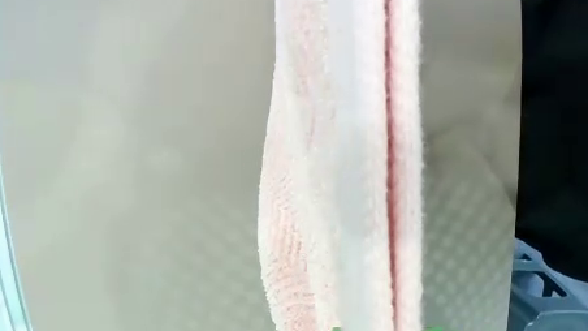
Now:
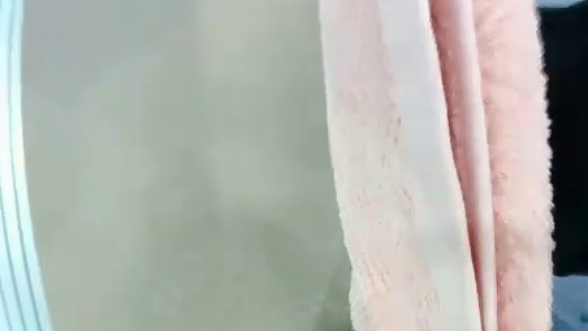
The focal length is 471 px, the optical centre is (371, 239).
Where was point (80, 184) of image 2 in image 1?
[53, 132]
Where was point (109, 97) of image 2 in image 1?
[91, 32]
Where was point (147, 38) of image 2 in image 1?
out of view
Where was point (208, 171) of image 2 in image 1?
[199, 122]
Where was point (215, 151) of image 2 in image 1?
[208, 99]
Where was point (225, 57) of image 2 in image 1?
out of view
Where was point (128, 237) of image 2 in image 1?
[104, 194]
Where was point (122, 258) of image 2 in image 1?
[98, 218]
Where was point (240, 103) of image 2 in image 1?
[241, 44]
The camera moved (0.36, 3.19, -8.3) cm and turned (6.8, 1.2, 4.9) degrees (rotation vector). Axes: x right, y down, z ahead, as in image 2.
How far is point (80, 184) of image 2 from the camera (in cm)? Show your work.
Match in image 1: (53, 132)
Lens distortion: too large to triangulate
Depth by eye ≈ 49.2 cm
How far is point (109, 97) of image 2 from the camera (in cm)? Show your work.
Match in image 1: (91, 32)
Lens distortion: too large to triangulate
Depth by eye ≈ 48.8 cm
